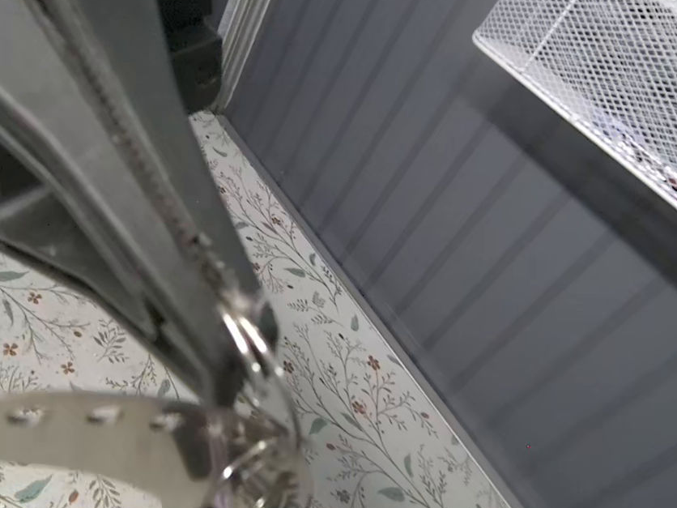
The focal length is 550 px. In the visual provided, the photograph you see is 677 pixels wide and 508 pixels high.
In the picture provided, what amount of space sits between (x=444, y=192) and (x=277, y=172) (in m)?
0.308

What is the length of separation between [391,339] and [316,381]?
0.156 m

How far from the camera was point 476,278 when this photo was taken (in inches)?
27.67

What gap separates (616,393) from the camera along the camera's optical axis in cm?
62.0

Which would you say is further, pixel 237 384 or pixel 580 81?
pixel 580 81

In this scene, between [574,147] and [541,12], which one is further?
[574,147]

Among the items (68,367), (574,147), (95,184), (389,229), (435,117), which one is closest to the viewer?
(95,184)

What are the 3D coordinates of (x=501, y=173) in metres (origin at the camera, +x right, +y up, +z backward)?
(0.178, 0.087, -0.665)

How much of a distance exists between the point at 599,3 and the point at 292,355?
0.431 metres

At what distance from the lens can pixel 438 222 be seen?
72.7cm

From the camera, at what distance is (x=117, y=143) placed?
0.065 metres

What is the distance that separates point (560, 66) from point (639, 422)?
13.44 inches

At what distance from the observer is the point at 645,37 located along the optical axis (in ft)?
1.514

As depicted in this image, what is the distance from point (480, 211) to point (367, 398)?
24.6 centimetres

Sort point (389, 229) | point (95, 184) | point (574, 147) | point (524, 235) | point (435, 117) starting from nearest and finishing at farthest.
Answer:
point (95, 184), point (574, 147), point (524, 235), point (435, 117), point (389, 229)

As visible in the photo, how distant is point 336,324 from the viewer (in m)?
0.720

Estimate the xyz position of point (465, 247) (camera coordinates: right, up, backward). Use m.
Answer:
(0.146, 0.009, -0.707)

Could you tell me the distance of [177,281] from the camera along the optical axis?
64 mm

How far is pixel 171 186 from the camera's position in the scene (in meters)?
0.066

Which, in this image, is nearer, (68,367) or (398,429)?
(68,367)

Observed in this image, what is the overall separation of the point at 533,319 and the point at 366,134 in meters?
0.308

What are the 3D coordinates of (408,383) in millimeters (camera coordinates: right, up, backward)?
(79, -150, -715)

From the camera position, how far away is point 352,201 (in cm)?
81.3
